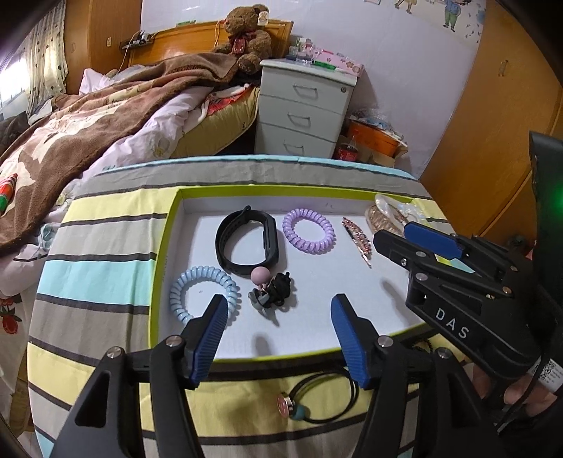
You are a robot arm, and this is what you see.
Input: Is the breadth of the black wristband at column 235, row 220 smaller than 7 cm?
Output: Yes
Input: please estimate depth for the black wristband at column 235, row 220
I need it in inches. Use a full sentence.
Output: In this image, the depth of the black wristband at column 235, row 220 is roughly 7.7 in.
